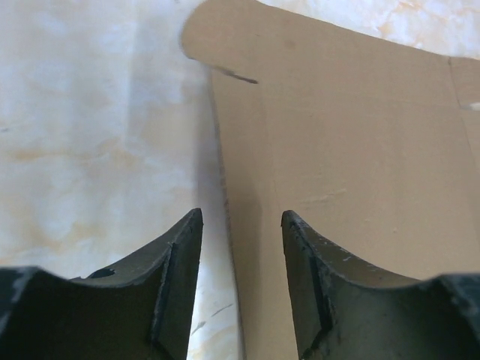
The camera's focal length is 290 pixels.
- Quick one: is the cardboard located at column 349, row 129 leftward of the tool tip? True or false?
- false
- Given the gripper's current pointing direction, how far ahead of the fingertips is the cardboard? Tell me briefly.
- Estimated 13.4 centimetres.
